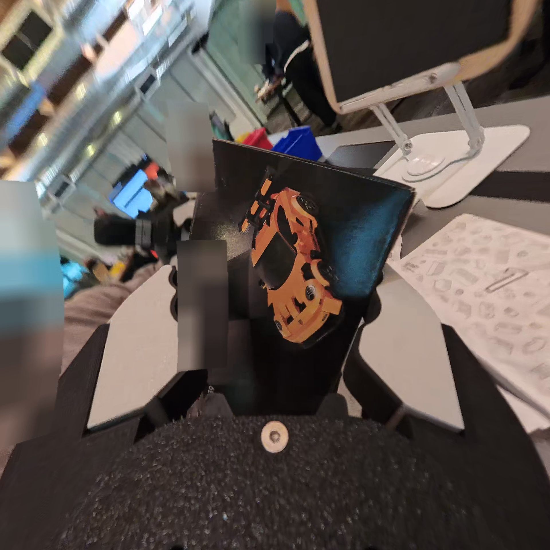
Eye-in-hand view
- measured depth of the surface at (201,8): 488.2 cm
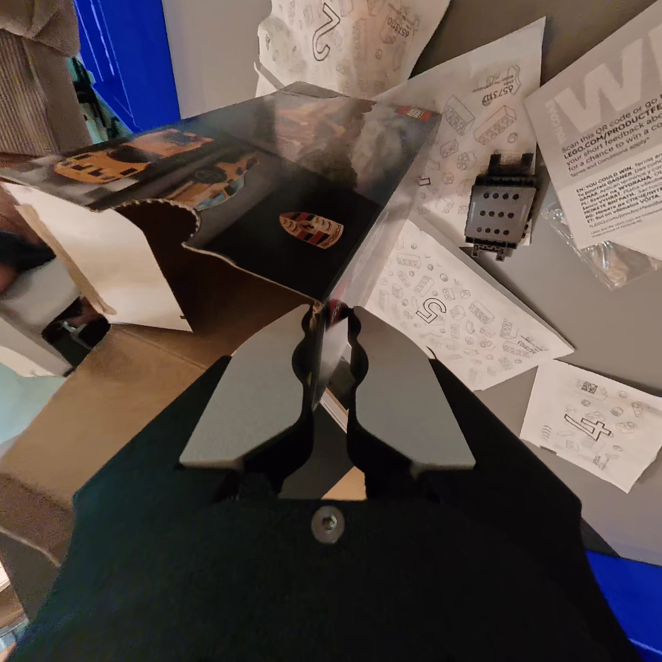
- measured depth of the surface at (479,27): 21.9 cm
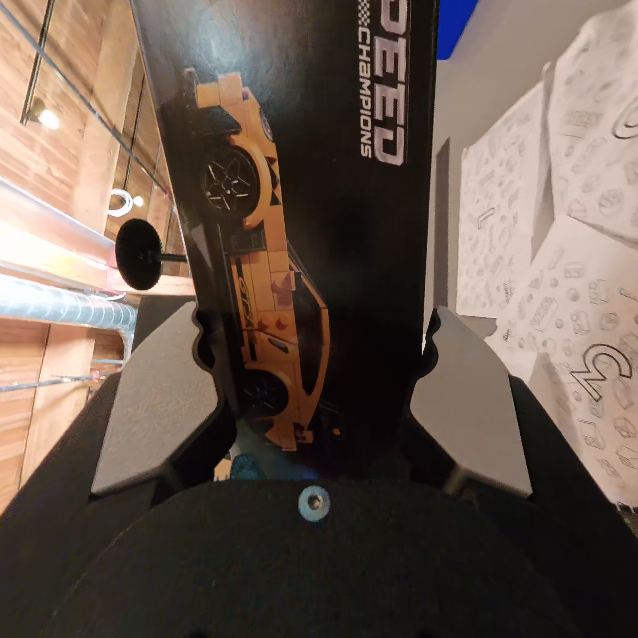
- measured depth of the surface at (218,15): 7.3 cm
